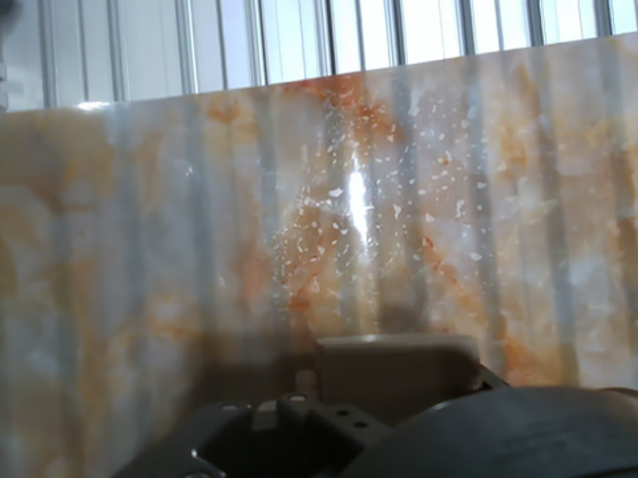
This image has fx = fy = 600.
Q1. So how far away from us is the spot at pixel (x=215, y=100) in this picture? Give it in millimeters. Number only.
A1. 388

Q2. What distance is the spot at pixel (x=330, y=315) from the camera at? Give it in millimeters. Number only.
A2. 385

Q3. Range to the spot at pixel (x=138, y=178)? Give it in millimeters. Number only.
A3. 383

Q4. what is distance of the spot at pixel (x=100, y=237) to the camera
Give it in millimeters. Number only.
A4. 380

Q5. What's the z-distance of the spot at pixel (x=323, y=189) from the camera? Give it in millimeters. Number only.
A5. 389

Q6. From where this photo was taken, how far away is the spot at pixel (x=488, y=247)? Give it in millimeters. Number only.
A6. 392

